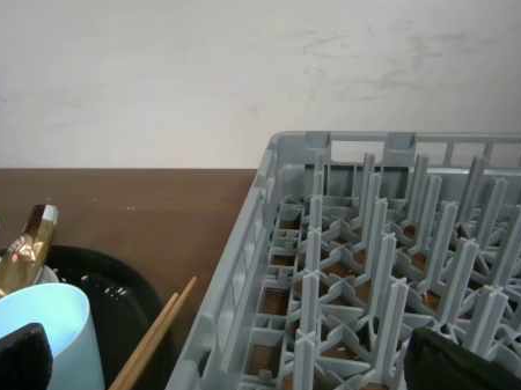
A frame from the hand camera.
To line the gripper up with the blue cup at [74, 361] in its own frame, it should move 0.089 meters left and 0.102 meters down.
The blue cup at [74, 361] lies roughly 0.163 meters from the fingertips.
